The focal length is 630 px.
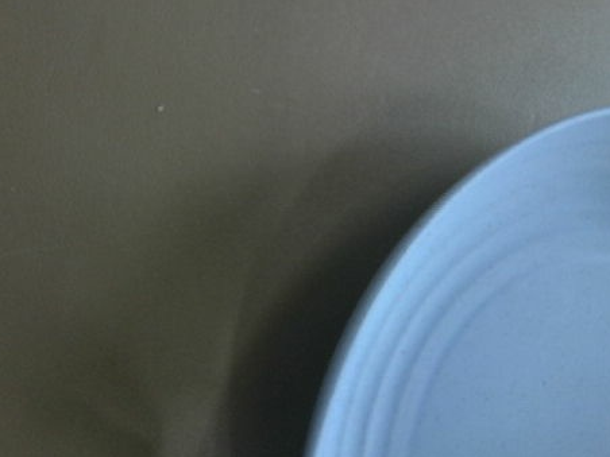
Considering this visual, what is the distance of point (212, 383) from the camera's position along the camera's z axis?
0.165 metres

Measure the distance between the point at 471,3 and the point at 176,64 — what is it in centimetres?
9.4

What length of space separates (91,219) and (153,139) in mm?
25

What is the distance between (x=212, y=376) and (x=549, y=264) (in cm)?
11.1

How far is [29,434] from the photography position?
0.487 feet

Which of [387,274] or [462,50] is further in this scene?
[462,50]

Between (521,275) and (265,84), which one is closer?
(265,84)

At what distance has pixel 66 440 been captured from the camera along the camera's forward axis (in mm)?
152

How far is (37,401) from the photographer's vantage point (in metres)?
0.149

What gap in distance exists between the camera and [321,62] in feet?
0.569

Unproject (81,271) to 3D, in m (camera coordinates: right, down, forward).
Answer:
(-0.054, 0.011, 0.152)

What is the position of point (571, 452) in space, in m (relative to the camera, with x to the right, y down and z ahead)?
(0.086, 0.072, 0.208)

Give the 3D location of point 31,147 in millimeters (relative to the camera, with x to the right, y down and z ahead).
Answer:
(-65, -19, 146)

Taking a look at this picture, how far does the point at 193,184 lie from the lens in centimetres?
16.1

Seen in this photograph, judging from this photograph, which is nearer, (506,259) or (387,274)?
(387,274)

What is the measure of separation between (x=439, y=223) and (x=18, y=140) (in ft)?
0.351

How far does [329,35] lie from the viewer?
0.571 ft

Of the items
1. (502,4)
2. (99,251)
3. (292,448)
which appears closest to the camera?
(99,251)

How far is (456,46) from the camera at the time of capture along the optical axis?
0.190 m

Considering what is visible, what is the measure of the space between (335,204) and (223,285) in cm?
3.9

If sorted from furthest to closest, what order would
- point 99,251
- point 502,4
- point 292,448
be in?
1. point 502,4
2. point 292,448
3. point 99,251

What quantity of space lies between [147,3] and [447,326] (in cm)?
12.2

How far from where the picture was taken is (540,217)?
0.625 feet
